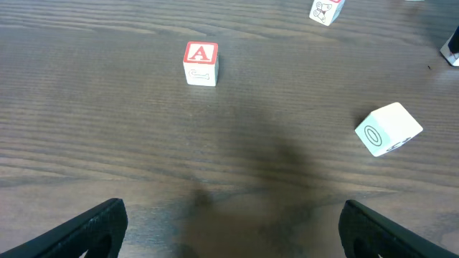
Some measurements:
Still short of the cube at x=325, y=10 after the jaws advance 9.9 cm straight ahead?
yes
whats the distance gripper tips -> the block at x=389, y=127
Use a full sentence.
The gap between the jaw tips and the block at x=389, y=127 is about 15.7 cm.
The cube at x=325, y=10 — how much sideways and how much up or down to line up? Use a full sentence.
The sideways and vertical offset from the gripper's axis to the cube at x=325, y=10 is 11.5 cm to the right and 7.9 cm up.
